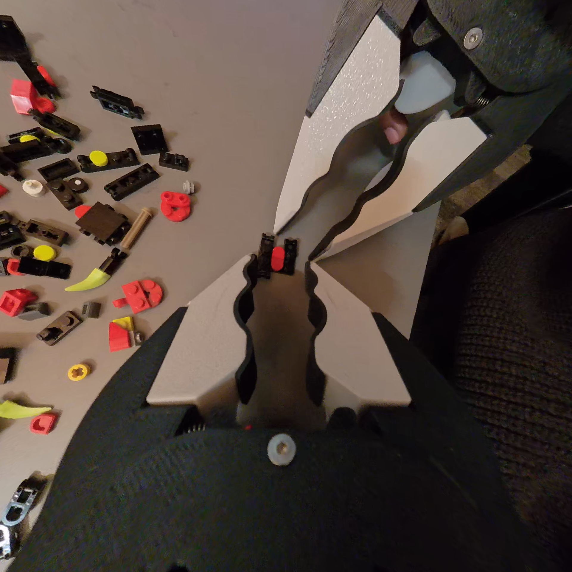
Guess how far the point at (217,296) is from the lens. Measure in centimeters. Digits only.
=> 10.1
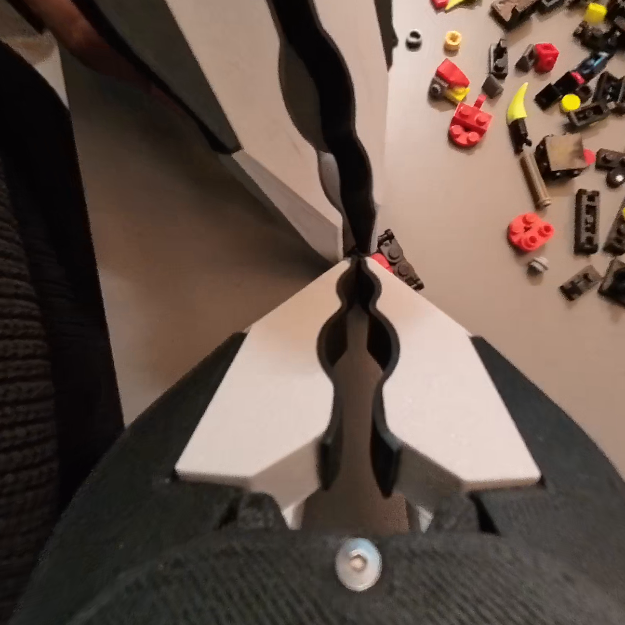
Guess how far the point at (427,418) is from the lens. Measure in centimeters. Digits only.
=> 7.3
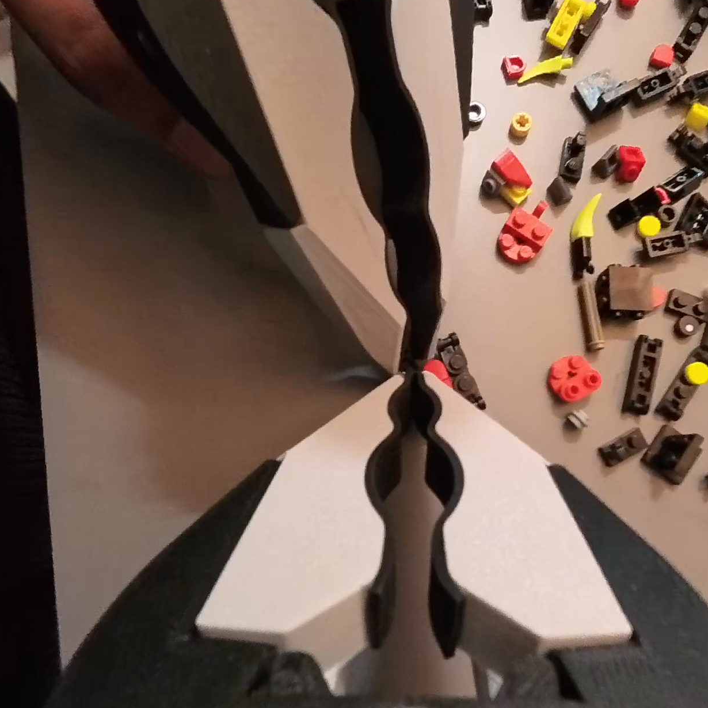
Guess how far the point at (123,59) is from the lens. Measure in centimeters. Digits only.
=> 11.2
